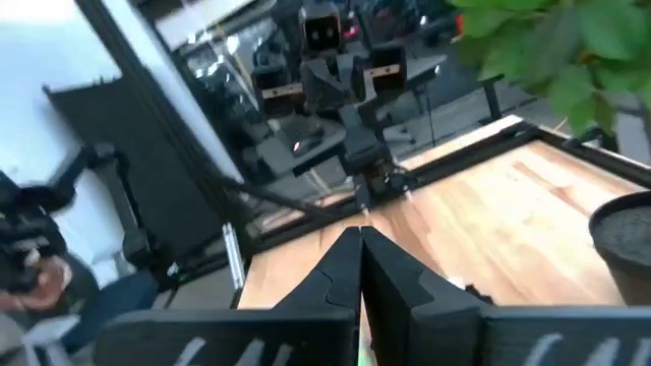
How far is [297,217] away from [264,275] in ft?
0.660

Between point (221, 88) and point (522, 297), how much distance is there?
3790 mm

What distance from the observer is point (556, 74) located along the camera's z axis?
22.4 cm

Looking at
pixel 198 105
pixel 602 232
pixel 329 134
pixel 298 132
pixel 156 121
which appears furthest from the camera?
pixel 198 105

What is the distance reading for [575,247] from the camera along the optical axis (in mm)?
456

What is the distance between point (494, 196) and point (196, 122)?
3451mm

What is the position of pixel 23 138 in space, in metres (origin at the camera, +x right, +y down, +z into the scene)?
(-2.183, -0.322, 2.304)

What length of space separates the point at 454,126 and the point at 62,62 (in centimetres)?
345.8

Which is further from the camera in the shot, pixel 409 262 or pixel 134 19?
pixel 134 19

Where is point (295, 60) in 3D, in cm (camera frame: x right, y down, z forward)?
(-4.3, -14.6, 38.7)

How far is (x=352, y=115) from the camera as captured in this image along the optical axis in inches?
29.63

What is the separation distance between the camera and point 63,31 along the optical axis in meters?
2.769

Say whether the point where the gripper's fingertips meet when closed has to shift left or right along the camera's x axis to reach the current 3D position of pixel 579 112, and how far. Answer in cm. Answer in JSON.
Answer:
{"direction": "right", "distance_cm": 15.9}

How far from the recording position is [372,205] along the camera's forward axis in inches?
31.02

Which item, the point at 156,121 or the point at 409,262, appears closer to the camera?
the point at 409,262

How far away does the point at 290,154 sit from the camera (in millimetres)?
1277

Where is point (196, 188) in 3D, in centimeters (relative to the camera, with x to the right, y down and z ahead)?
(-30.7, 1.0, 74.3)

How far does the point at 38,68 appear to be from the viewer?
2.514 metres

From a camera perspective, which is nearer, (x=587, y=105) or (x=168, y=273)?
(x=587, y=105)

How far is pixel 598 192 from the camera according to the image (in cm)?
52.6

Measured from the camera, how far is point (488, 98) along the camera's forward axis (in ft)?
9.588

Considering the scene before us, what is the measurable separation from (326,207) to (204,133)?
124.30 inches

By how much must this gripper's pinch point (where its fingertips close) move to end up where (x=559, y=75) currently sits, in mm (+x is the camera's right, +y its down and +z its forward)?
(145, -93, 114)

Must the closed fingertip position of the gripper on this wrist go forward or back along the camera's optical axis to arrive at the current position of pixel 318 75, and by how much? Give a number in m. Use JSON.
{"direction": "forward", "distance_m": 0.274}

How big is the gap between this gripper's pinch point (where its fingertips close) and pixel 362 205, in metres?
0.679

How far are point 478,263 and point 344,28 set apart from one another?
391 millimetres

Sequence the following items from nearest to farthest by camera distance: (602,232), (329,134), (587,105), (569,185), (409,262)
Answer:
(409,262) → (587,105) → (602,232) → (569,185) → (329,134)
